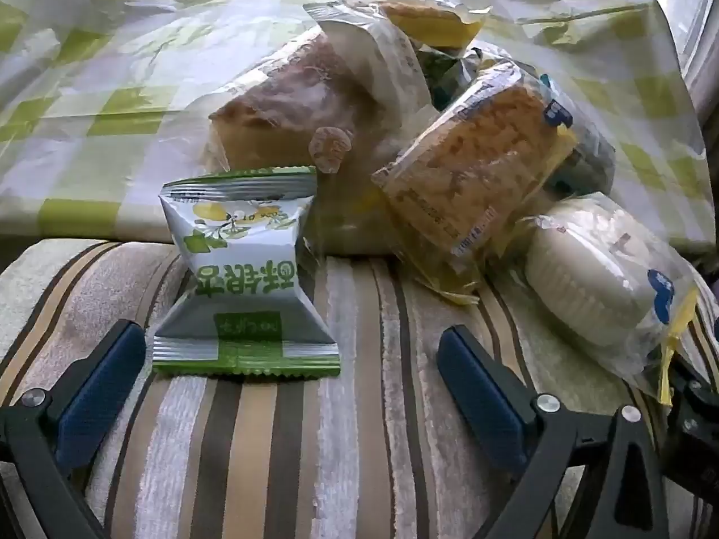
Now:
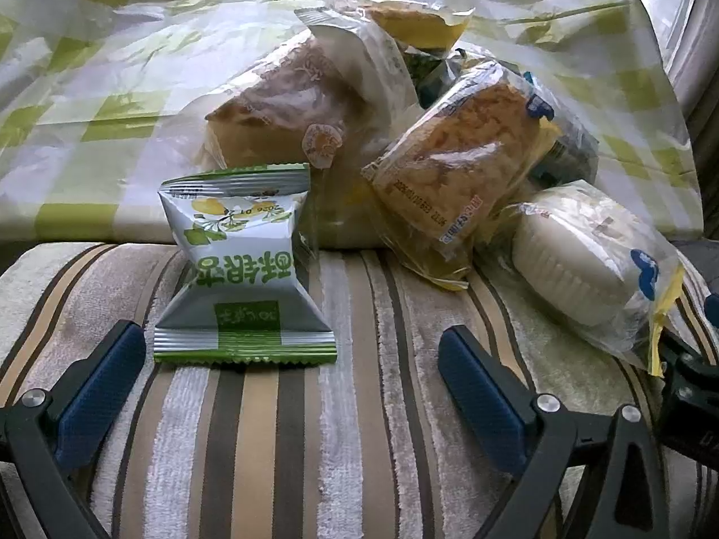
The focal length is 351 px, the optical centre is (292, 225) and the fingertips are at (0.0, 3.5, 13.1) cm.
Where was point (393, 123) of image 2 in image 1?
[405, 125]
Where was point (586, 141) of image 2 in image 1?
[603, 150]
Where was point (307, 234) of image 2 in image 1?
[313, 240]
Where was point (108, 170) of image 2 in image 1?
[113, 167]
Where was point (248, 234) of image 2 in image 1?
[250, 242]
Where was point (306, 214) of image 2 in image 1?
[312, 220]
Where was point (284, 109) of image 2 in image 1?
[292, 109]
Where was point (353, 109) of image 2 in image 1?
[364, 111]
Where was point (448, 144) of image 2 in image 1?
[464, 151]
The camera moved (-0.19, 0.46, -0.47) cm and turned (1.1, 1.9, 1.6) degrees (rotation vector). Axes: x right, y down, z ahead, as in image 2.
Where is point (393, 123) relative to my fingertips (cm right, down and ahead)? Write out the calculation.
Same point in image 1: (405, 125)
Lens distortion: small
Corrected for the turn = (405, 125) rotated by (-1.1, -1.9, -1.6) degrees = (389, 130)
Parallax in y = 130 - 123 = 7 px, too small to triangulate
Depth by eye ≈ 15.0 cm
Right of the camera ≈ 4.6 cm
Down from the camera ≈ -4.7 cm
Offset = (right, down, depth) - fingertips = (4.6, -4.7, 15.0) - (0.0, 3.5, 13.1) = (4.6, -8.2, 1.9) cm
Would closing now pinch that exact spot? no
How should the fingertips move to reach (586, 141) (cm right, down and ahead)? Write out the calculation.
Same point in image 1: (603, 150)
Lens distortion: too large to triangulate
Depth by eye ≈ 15.6 cm
Right of the camera ≈ 18.3 cm
Down from the camera ≈ -5.2 cm
Offset = (right, down, depth) - fingertips = (18.3, -5.2, 15.6) - (0.0, 3.5, 13.1) = (18.3, -8.7, 2.5) cm
Would closing now pinch that exact spot? no
